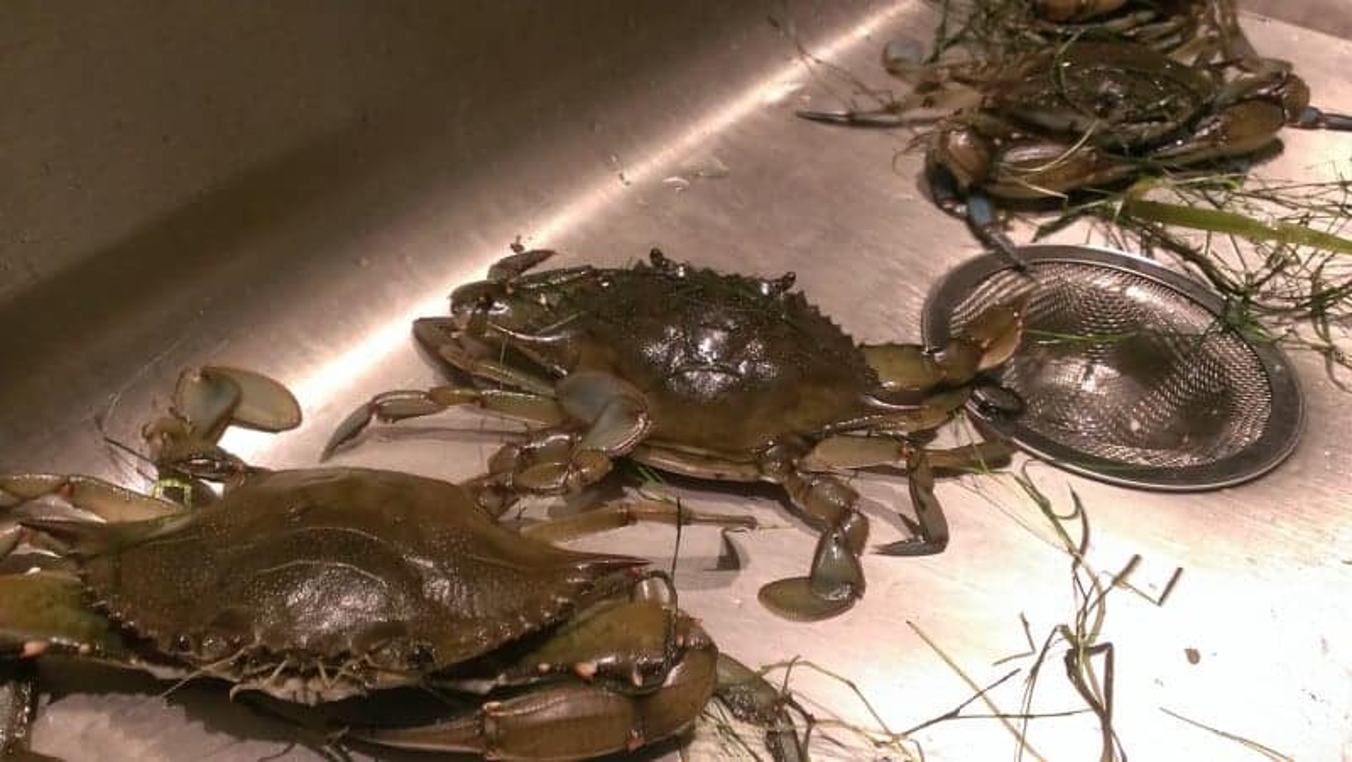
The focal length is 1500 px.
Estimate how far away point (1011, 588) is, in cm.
41.4
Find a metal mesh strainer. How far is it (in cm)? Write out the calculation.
Position in the image: (1128, 370)
Endpoints: (942, 283), (1290, 448)
Span in the image = √((1290 − 942)² + (448 − 283)²) = 385 px
True span ≈ 12.0 cm
Distance from the camera = focal length × true span ÷ span in the image = 1500 × 12.0 ÷ 385 = 46.8 cm
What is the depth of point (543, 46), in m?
0.491
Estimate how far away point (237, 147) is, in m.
0.422
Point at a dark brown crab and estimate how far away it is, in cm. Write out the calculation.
Position in the image: (702, 392)
Endpoints: (418, 337), (991, 448)
Span in the image = √((991 − 418)² + (448 − 337)²) = 584 px
True span ≈ 16.2 cm
Distance from the camera = focal length × true span ÷ span in the image = 1500 × 16.2 ÷ 584 = 41.6 cm
